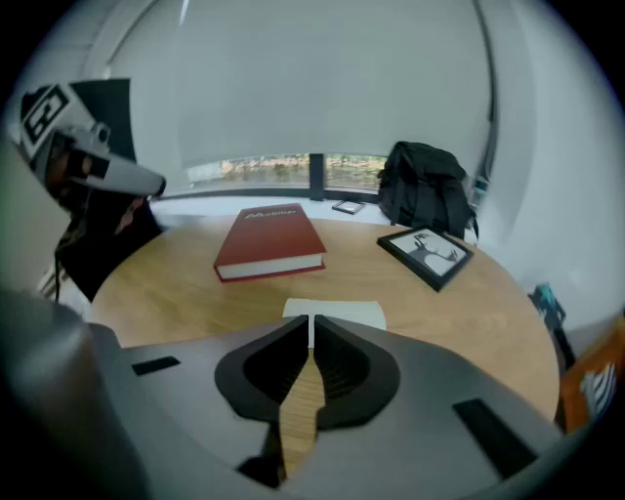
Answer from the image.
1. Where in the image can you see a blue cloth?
This image doesn't seem to have a blue cloth in it.
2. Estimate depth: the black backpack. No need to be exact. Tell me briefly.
The z-distance from the camera to the black backpack is 431 millimetres.
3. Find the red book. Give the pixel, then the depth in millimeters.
(268, 241), 242 millimetres
